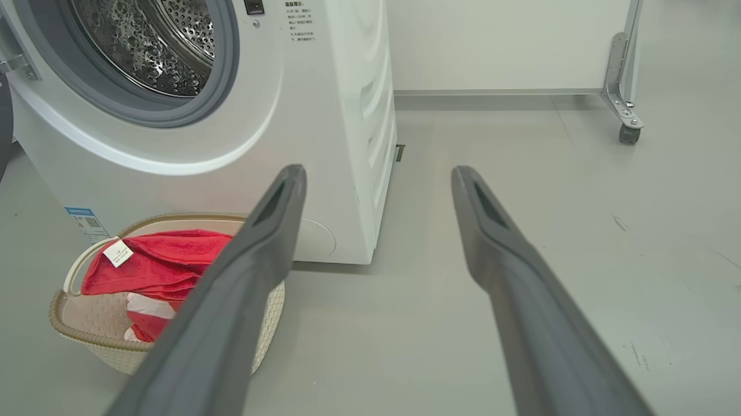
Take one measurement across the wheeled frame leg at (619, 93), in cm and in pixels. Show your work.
Actual span: about 26.3 cm
Endpoints: (611, 42), (627, 143)
Span in the image = sqrt((627 - 611)^2 + (143 - 42)^2) = 102 px
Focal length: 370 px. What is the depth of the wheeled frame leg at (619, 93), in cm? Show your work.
Depth = focal length * actual span / span in the image = 370 * 26.3 / 102 = 95.4 cm
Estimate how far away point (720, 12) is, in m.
1.78
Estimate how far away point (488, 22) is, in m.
0.95
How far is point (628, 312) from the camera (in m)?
0.54
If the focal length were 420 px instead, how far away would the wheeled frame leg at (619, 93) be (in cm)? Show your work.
Depth = focal length * actual span / span in the image = 420 * 26.3 / 102 = 108.3 cm
